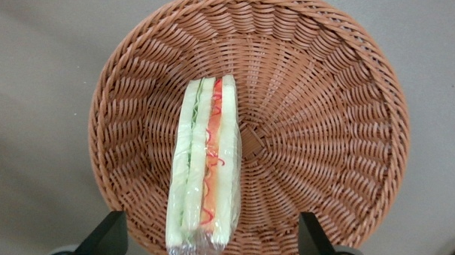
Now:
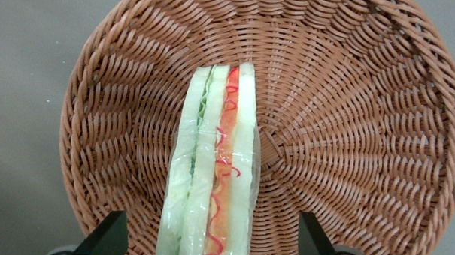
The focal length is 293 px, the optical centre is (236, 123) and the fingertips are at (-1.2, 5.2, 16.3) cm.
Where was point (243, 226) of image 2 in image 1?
[227, 201]
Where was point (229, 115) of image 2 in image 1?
[215, 119]
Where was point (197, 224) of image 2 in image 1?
[193, 201]
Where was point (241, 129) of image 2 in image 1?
[224, 129]
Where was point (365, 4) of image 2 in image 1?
[315, 24]
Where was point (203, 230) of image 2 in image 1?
[197, 205]
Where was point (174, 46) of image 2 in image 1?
[170, 64]
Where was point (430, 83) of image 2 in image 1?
[374, 82]
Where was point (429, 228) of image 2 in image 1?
[381, 196]
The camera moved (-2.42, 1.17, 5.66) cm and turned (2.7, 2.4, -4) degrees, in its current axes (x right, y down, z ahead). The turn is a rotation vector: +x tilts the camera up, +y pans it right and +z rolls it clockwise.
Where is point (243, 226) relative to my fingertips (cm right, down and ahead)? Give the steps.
Same point in image 1: (227, 201)
Lens distortion: small
Without the rotation = (227, 201) rotated by (-2.7, -2.4, 4) degrees = (208, 215)
Shift in x = 208 − 243 = -35 px
Pixels from centre = 208 − 236 = -28 px
Depth = (focal length × move right − pixels from centre × move ahead) / shift = (293 × (-2.42) − (-28) × 5.66) / (-35) = (-709.06 − (-158.48)) / (-35) = -550.58 / (-35) = 15.7 cm
Right of the camera = (x − centre x) × depth / focal length = (243 − 236) × 15.7 / 293 = 0.4 cm
Down from the camera = (y − centre y) × depth / focal length = (226 − 123) × 15.7 / 293 = 5.5 cm
Offset = (right, down, depth) − fingertips = (0.4, 5.5, 15.7) − (-1.2, 5.2, 16.3) = (1.6, 0.3, -0.6) cm
If I closed now, would that point be between the fingertips? yes
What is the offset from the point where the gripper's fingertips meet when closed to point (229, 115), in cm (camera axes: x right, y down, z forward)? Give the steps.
Same point in image 1: (215, 119)
Lens distortion: small
Without the rotation = (215, 119) rotated by (-2.7, -2.4, 4) degrees = (202, 131)
Shift in x = 202 − 229 = -27 px
Pixels from centre = 202 − 236 = -34 px
Depth = (focal length × move right − pixels from centre × move ahead) / shift = (293 × (-2.42) − (-34) × 5.66) / (-27) = (-709.06 − (-192.44)) / (-27) = -516.62 / (-27) = 19.1 cm
Right of the camera = (x − centre x) × depth / focal length = (229 − 236) × 19.1 / 293 = -0.5 cm
Down from the camera = (y − centre y) × depth / focal length = (115 − 123) × 19.1 / 293 = -0.5 cm
Offset = (right, down, depth) − fingertips = (-0.5, -0.5, 19.1) − (-1.2, 5.2, 16.3) = (0.7, -5.7, 2.8) cm
If I closed now, would that point be between the fingertips? no
